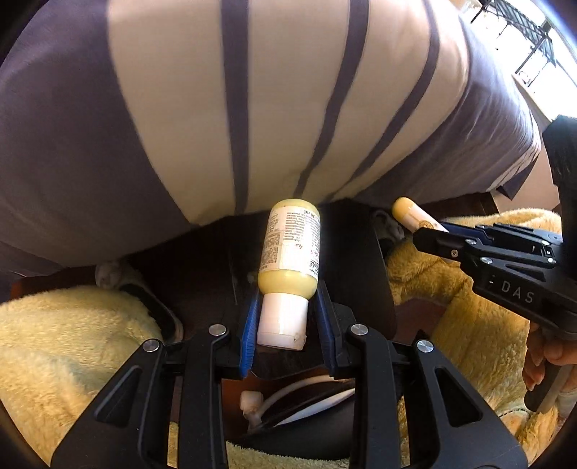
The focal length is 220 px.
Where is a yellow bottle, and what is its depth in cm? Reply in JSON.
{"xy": [289, 261], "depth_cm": 10.6}
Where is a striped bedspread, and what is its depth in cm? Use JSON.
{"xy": [149, 121], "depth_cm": 7.3}
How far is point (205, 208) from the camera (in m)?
0.16
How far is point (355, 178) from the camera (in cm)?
20.1
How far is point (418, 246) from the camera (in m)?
0.14
